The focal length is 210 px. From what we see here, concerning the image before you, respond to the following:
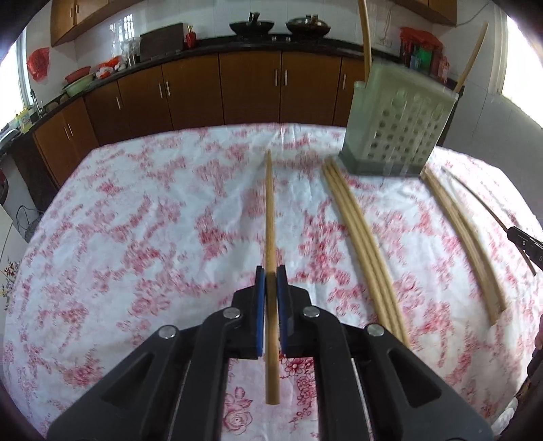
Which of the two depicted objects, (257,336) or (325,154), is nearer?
(257,336)

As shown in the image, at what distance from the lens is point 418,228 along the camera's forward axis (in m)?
0.19

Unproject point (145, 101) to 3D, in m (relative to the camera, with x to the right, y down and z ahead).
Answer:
(-0.859, -0.824, 1.068)

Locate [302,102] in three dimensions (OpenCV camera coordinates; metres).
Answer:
(0.211, -0.780, 1.197)

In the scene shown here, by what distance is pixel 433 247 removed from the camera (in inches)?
6.67

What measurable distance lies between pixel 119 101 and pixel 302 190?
160.4 cm

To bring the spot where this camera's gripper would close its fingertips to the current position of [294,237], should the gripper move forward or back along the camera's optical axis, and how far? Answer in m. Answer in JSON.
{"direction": "forward", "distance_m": 0.048}

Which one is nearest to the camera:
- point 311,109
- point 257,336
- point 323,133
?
point 257,336

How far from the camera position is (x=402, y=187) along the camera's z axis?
0.23 metres

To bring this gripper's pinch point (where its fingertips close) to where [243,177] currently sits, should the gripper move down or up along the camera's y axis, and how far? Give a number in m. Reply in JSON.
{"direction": "up", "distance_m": 0.084}

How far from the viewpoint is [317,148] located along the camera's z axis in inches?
11.03

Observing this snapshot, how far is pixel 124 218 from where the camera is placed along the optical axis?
18.8cm

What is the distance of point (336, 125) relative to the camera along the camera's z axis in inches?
52.27

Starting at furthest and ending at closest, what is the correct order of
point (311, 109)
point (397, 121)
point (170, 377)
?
point (311, 109) → point (397, 121) → point (170, 377)

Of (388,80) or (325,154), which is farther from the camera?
(325,154)

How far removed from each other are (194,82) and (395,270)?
140.0 centimetres

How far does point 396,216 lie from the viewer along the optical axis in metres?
0.20

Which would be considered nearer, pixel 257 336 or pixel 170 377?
pixel 170 377

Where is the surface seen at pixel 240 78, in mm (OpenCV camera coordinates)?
(-186, -878, 1058)

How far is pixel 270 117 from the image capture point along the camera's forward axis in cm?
128.1

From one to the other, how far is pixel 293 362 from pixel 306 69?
138.5cm

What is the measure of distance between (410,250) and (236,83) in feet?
4.32

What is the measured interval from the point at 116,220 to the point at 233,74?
123.1cm

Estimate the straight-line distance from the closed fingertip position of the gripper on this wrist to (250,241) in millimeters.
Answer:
51

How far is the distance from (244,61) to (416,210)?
1257 mm

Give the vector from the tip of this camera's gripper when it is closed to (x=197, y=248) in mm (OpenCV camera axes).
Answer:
(-62, -12, 38)

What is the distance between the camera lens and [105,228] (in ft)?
0.58
